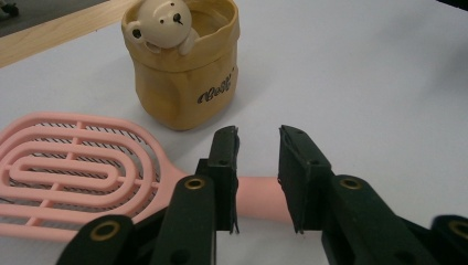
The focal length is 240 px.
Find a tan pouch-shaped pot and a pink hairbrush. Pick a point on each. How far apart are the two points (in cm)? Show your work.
Tan pouch-shaped pot: at (184, 77), depth ≈ 15.4 cm
Pink hairbrush: at (76, 170), depth ≈ 13.9 cm
Gap across the image ≈ 8.3 cm
Depth gap = 15.4 - 13.9 = 1.5 cm
Total distance = sqrt(gap across the image^2 + depth gap^2) = sqrt(8.3^2 + 1.5^2) = 8.4 cm
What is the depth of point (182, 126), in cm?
18.6
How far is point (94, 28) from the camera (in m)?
0.305
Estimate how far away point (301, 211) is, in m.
0.079
